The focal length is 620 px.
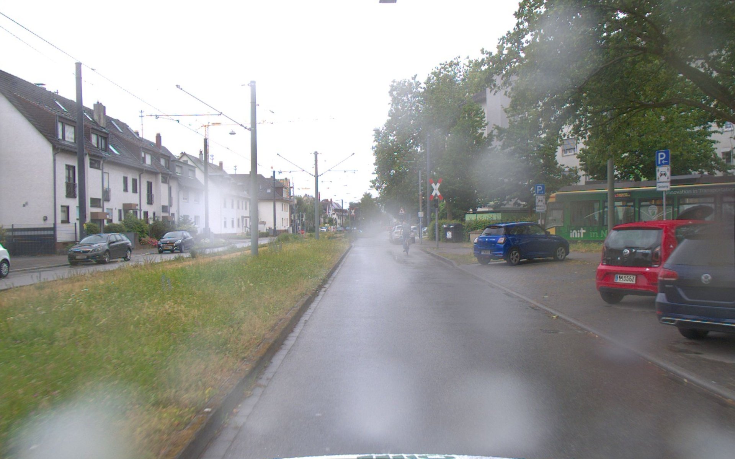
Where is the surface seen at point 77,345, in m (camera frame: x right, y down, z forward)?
(-3.12, 1.21, 6.52)

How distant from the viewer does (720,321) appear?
23.5 feet

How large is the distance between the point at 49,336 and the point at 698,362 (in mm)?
7298

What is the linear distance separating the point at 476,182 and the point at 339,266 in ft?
83.0

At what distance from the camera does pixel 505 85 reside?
67.8ft

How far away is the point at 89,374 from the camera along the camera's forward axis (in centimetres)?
495

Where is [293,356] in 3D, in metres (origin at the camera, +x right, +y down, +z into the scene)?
(-0.96, 1.49, 7.38)

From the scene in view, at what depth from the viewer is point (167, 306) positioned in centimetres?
936

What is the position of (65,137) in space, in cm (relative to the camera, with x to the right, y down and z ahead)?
(-2176, -595, 4364)

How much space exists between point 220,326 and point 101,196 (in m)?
43.9

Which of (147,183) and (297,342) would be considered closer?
(297,342)

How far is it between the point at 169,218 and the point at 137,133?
15.6 meters

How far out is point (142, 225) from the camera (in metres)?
52.2

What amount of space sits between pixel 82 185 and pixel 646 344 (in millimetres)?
37147

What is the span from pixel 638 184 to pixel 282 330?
2603 centimetres

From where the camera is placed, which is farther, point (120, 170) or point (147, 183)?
point (147, 183)

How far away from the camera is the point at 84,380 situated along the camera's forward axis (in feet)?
16.3

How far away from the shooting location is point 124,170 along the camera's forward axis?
53.1m

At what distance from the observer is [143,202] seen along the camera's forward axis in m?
57.4

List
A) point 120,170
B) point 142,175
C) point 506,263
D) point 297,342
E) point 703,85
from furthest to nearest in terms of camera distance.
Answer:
1. point 142,175
2. point 120,170
3. point 506,263
4. point 703,85
5. point 297,342

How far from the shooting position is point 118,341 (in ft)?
23.1

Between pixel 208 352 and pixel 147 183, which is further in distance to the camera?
pixel 147 183

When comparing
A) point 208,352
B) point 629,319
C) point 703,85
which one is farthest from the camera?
point 703,85
